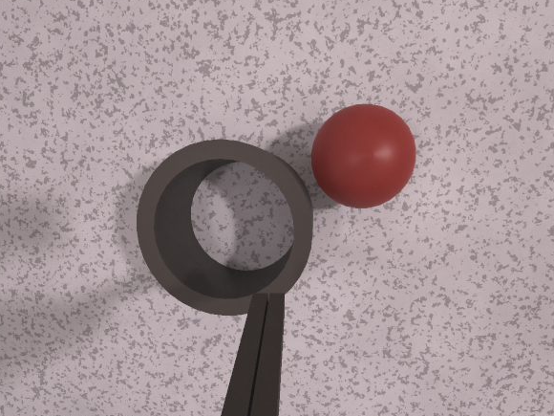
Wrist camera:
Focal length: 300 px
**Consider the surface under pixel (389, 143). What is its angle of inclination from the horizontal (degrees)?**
22

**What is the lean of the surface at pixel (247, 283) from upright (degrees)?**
0

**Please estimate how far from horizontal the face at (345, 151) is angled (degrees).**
23

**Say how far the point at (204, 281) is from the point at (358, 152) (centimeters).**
12

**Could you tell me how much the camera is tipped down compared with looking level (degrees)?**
80

